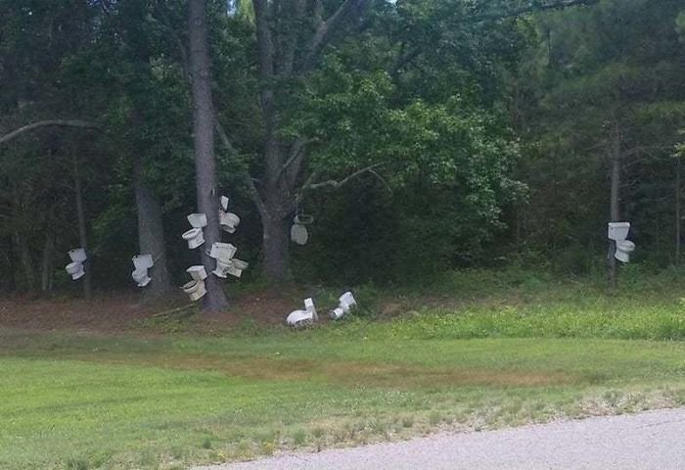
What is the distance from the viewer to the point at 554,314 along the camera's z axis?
21000mm

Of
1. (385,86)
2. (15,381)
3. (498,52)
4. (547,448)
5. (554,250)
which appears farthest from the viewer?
(554,250)

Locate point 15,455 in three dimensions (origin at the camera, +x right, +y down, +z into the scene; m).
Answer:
(-2.99, 2.01, 9.11)

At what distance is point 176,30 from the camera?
25.7 m

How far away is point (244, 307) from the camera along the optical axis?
25234mm

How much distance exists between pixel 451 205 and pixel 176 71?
901cm

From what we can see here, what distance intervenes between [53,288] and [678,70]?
797 inches

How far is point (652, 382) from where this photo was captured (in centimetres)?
1248

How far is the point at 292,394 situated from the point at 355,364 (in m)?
3.49

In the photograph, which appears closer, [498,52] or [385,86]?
[385,86]

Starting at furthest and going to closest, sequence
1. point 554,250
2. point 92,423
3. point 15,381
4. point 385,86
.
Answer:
point 554,250, point 385,86, point 15,381, point 92,423

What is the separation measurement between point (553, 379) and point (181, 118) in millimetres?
14896

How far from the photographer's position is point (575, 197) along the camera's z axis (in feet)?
105

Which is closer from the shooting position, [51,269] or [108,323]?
[108,323]

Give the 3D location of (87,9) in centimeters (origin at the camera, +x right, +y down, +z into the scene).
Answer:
(-666, -590, 2611)

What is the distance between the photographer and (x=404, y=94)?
26.0 m

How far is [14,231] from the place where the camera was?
105 ft

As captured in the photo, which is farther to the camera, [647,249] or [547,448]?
[647,249]

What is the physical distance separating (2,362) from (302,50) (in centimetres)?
1189

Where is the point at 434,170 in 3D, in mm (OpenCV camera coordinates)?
(2148, -1489, 23203)

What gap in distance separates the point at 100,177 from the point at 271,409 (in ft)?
66.6

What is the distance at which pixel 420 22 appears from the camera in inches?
998

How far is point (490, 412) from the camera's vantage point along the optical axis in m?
10.5
